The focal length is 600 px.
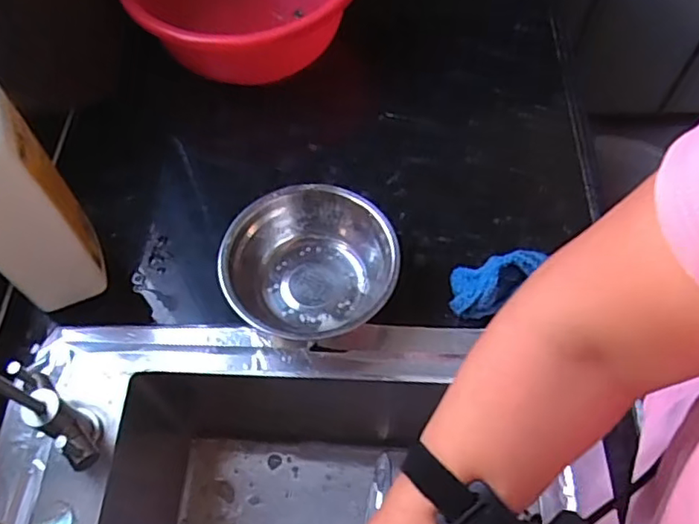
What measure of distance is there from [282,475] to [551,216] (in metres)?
0.411

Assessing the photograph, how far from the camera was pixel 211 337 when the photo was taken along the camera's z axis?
0.553m

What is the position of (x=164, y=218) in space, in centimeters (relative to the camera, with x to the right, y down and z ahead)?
(-19.4, -4.6, 61.6)

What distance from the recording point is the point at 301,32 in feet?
2.056

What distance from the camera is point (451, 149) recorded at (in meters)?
0.668

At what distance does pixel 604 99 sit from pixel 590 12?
0.278 metres

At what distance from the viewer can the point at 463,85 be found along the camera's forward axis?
0.712 meters

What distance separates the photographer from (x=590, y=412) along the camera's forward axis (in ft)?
1.063

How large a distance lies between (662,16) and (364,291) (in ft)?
3.785

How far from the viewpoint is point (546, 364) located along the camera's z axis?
31.5 cm

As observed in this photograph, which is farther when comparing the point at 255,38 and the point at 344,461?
the point at 344,461

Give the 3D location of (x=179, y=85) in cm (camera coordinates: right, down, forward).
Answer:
(-20.2, -20.9, 69.7)

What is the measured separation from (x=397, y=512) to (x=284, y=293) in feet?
0.886

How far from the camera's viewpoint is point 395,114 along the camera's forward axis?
0.691m

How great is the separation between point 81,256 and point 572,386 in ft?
1.362

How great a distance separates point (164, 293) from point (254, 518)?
0.279 metres

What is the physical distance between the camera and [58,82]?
2.044ft

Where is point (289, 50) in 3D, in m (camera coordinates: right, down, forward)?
(-0.066, -0.229, 0.644)

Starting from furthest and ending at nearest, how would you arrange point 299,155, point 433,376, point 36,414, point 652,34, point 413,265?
point 652,34 → point 299,155 → point 413,265 → point 433,376 → point 36,414

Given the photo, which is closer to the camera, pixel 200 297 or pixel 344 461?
pixel 200 297

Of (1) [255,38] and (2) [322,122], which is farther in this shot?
(2) [322,122]

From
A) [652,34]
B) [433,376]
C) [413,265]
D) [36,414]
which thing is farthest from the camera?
[652,34]

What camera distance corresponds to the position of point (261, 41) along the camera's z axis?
24.64 inches
